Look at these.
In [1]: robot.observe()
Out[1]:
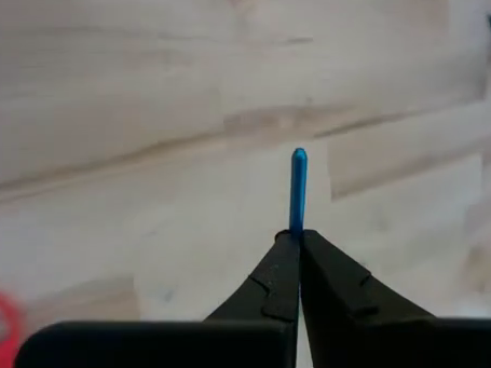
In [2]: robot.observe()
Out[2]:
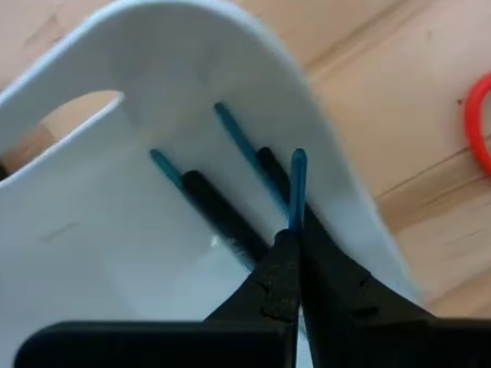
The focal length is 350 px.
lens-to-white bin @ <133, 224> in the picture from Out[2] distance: 16.1 centimeters.
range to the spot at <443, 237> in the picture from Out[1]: 28.3 centimeters.
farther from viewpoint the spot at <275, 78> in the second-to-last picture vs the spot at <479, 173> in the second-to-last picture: The spot at <479, 173> in the second-to-last picture.
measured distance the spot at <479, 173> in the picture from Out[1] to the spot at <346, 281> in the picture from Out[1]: 27.8 centimeters.
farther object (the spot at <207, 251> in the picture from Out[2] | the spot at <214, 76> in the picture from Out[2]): The spot at <207, 251> in the picture from Out[2].
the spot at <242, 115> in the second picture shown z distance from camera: 13.3 centimeters.
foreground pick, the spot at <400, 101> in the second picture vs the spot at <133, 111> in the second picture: The spot at <400, 101> in the second picture.
